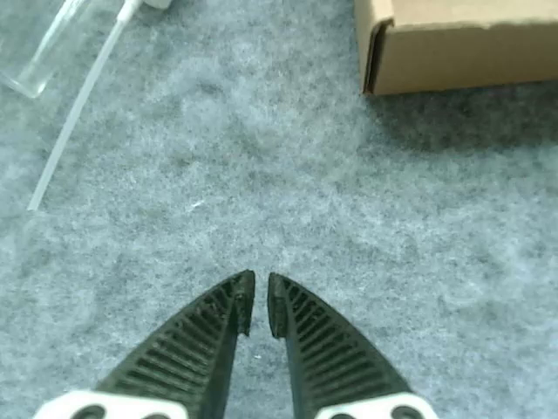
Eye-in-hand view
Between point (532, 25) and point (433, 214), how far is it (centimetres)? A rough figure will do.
The distance is about 6 centimetres.
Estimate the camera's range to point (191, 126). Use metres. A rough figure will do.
I'd say 0.15 metres.
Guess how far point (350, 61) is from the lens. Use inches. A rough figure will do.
Point (350, 61) sits about 6 inches away.
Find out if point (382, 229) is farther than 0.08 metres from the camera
Yes
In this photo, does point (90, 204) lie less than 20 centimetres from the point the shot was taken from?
Yes
